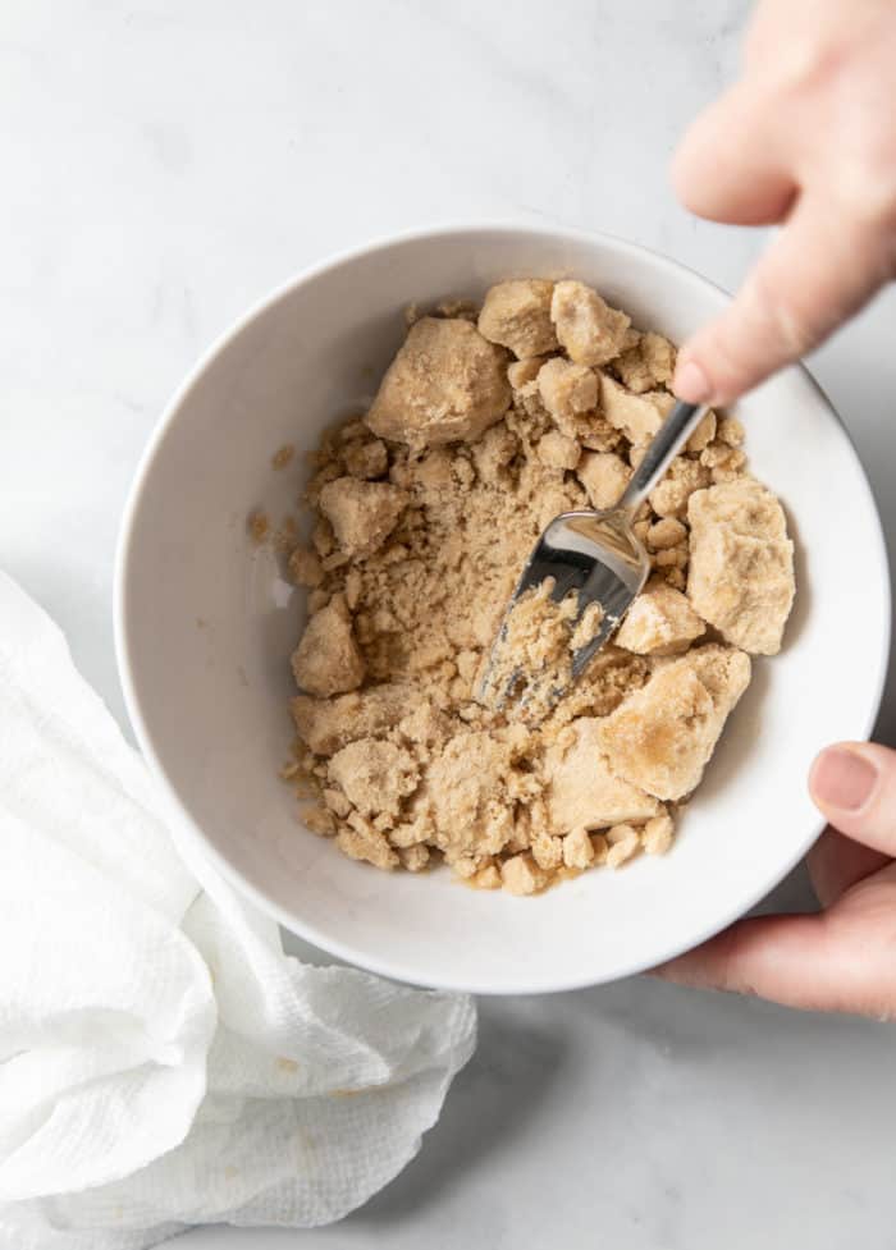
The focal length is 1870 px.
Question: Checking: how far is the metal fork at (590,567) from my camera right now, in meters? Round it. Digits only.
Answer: 0.26

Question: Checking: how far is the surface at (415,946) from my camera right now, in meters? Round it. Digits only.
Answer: 0.25

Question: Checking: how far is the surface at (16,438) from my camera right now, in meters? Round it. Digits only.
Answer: 0.29

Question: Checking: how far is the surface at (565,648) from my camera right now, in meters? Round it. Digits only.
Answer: 0.26

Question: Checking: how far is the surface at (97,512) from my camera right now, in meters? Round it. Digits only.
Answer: 0.29

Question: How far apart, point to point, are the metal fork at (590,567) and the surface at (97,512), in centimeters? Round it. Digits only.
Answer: 8

